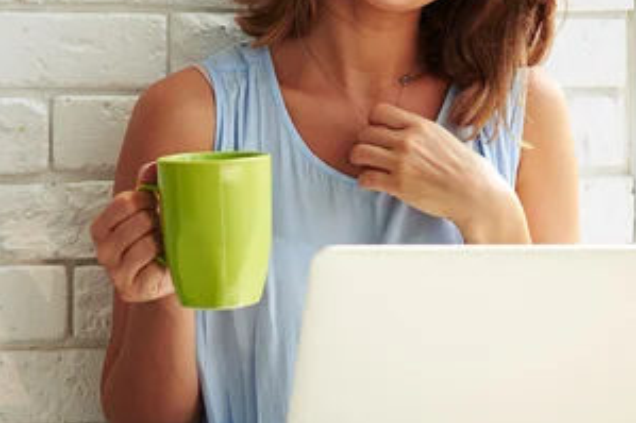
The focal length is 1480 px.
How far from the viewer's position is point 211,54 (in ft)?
5.69

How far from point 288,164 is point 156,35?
21 centimetres

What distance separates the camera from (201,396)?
1.69 meters

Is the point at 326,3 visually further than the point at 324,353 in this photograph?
Yes

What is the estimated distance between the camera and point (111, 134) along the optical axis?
1704mm

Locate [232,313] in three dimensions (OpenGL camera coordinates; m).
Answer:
(-0.10, -0.11, -1.68)

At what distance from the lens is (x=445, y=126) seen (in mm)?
1757

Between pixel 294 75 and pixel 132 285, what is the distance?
0.44 meters

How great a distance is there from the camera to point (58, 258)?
1.70m

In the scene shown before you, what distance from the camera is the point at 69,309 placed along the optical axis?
170 cm

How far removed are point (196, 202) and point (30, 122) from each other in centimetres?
51

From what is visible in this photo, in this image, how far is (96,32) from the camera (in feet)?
5.54

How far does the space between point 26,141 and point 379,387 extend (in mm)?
735

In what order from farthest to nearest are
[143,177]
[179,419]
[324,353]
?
[179,419] → [143,177] → [324,353]

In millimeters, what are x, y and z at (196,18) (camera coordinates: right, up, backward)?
(-139, 223, -1719)

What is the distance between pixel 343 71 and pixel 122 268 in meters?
0.49

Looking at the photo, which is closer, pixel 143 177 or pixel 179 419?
pixel 143 177

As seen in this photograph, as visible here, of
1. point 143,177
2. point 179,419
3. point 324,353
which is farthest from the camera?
point 179,419

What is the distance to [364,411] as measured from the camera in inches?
43.1

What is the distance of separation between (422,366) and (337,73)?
2.47ft

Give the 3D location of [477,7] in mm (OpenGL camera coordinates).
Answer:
(194, 249, -1788)

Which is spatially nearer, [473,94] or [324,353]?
[324,353]

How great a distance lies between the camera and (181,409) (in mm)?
1636
